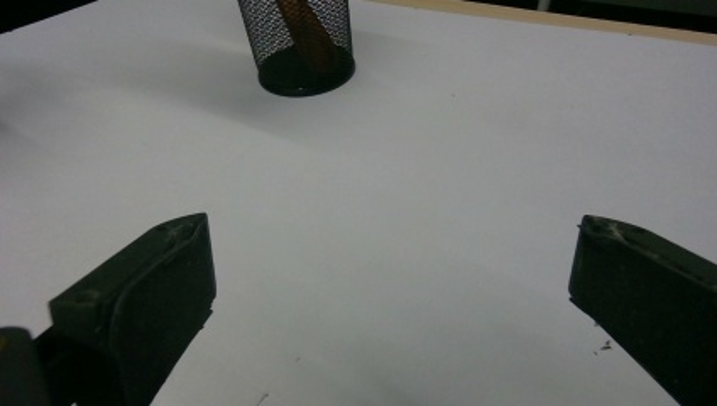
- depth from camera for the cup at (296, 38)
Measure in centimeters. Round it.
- 26 centimeters
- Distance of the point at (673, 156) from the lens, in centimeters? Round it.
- 21 centimeters
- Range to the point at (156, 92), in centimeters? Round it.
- 31 centimeters
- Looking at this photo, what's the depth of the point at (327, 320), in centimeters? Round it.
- 16 centimeters
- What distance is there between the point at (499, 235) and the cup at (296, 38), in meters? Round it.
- 0.19 meters
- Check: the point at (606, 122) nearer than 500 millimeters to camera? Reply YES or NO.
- YES
